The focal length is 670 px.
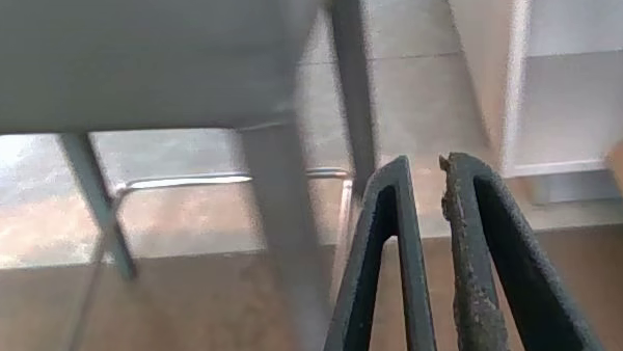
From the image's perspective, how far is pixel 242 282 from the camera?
3.264 ft

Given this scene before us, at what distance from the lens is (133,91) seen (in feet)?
1.23

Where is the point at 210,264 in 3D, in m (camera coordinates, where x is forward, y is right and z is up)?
(1.037, -0.150, -0.136)

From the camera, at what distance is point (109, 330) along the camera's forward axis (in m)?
0.96

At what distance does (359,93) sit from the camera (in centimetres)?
80.7

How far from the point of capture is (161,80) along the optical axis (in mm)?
370

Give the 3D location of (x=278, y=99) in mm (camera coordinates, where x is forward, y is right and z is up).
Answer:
(371, -16, 42)

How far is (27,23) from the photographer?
353 millimetres

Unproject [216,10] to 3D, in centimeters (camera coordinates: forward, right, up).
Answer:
(34.1, -4.6, 8.2)

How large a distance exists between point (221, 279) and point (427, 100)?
1.831 ft

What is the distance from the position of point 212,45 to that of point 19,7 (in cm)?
9.5

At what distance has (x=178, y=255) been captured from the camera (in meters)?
1.06

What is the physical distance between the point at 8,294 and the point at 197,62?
0.83 metres

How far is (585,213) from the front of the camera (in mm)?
1006

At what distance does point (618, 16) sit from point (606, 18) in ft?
0.07

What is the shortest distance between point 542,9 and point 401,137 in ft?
1.09

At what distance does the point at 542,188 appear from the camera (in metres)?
1.03
